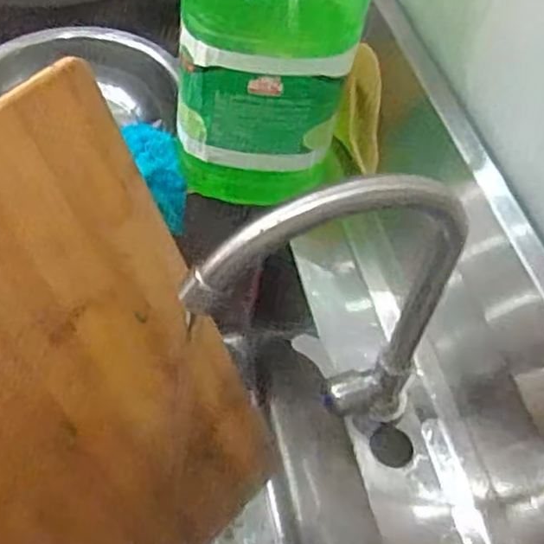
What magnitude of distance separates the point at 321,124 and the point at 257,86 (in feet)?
0.241

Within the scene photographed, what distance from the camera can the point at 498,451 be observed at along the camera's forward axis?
549 millimetres

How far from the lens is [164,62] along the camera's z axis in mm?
1055

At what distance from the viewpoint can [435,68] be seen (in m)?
0.585

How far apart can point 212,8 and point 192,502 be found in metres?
0.425

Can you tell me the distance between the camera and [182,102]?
0.565m

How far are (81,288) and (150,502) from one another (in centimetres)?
22.1

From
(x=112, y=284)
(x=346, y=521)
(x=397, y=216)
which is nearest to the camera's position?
(x=112, y=284)

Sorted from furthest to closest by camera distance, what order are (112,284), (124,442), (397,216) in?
1. (397,216)
2. (124,442)
3. (112,284)

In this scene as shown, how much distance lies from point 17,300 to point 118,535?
0.805ft

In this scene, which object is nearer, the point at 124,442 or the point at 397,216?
the point at 124,442

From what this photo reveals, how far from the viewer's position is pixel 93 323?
491 mm

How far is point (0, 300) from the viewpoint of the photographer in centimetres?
42.5

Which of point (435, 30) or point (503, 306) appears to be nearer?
point (503, 306)

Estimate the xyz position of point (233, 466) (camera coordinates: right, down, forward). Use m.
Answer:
(-0.041, 0.173, 0.643)

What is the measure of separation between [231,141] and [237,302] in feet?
1.078

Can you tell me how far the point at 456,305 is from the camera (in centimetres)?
57.5

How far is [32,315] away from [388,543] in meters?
0.304

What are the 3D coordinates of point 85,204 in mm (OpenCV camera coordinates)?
(-128, -46, 443)

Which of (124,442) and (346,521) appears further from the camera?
(346,521)

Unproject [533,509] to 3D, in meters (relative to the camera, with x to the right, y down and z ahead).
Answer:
(0.171, 0.158, 0.529)

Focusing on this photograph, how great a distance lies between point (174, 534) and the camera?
0.619 meters

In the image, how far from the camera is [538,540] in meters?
0.522
